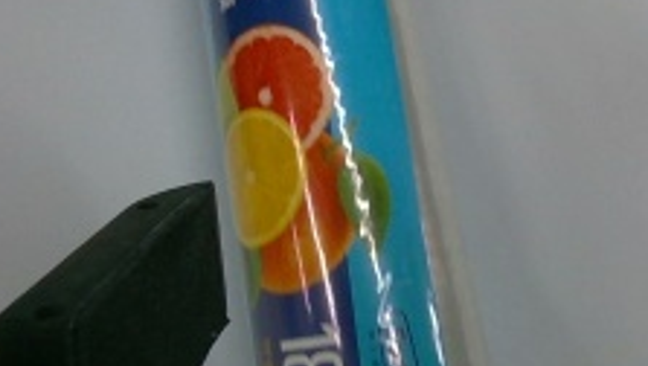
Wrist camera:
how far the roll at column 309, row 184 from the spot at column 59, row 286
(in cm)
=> around 7.8 cm
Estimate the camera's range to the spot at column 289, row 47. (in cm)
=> around 15.4 cm
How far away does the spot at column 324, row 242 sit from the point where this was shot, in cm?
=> around 14.3 cm
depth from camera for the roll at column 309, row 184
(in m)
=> around 0.146 m
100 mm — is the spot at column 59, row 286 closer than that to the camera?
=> yes
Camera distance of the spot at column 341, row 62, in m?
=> around 0.151 m
